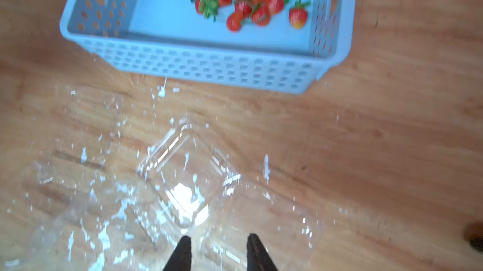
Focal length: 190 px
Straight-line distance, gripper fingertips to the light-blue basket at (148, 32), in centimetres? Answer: roughly 29.8 centimetres
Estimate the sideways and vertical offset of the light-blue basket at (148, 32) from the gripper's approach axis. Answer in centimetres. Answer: 11.3 centimetres to the left and 9.6 centimetres up
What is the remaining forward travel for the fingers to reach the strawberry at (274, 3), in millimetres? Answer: roughly 244 millimetres
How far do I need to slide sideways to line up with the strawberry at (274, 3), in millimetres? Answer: 71 millimetres to the right
